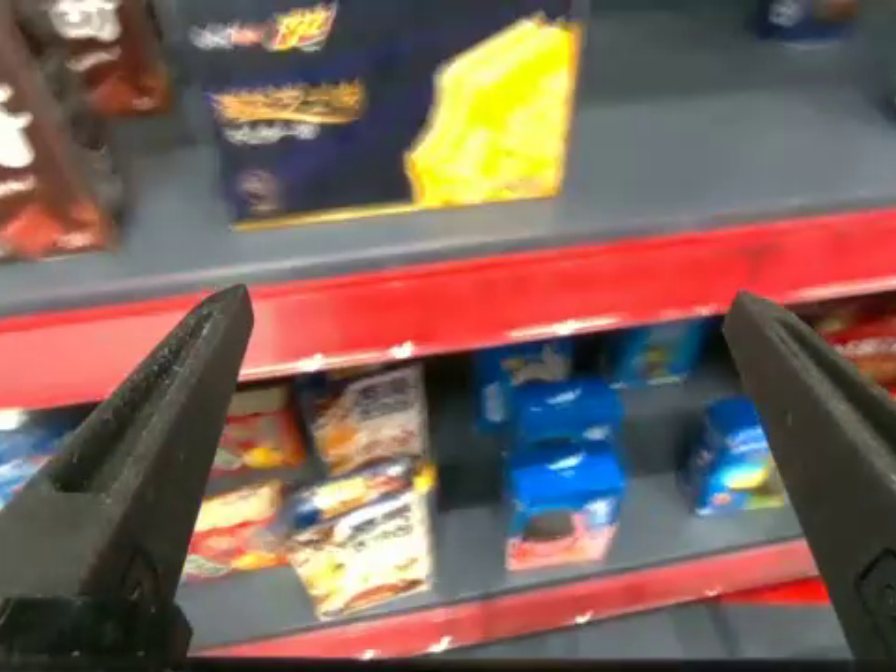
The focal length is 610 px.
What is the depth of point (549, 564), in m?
0.588
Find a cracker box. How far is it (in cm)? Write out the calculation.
Location: (389, 103)
Edges: (211, 113), (570, 113)
Span in the image = 570 − 211 = 359 px
Physical span ≈ 15.5 cm
Distance = focal length × physical span / span in the image = 610 × 15.5 / 359 = 26.3 cm
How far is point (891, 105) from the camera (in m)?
0.373
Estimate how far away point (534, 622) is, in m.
0.617
